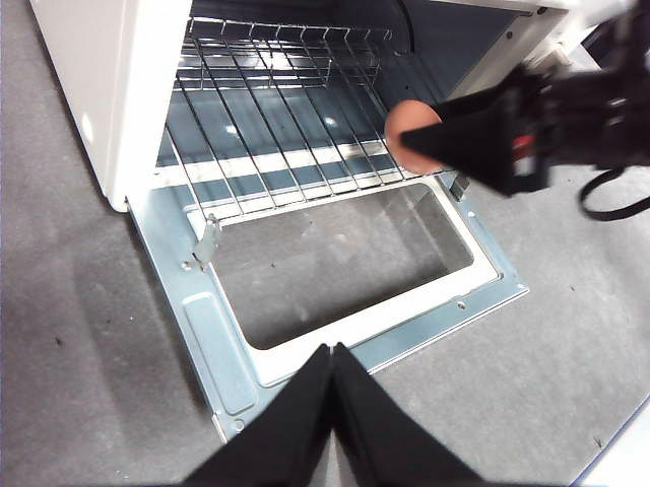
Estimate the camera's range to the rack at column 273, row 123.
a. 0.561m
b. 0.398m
b
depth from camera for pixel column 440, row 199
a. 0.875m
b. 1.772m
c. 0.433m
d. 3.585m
c
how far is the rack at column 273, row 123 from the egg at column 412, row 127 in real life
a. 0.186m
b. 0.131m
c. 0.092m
b
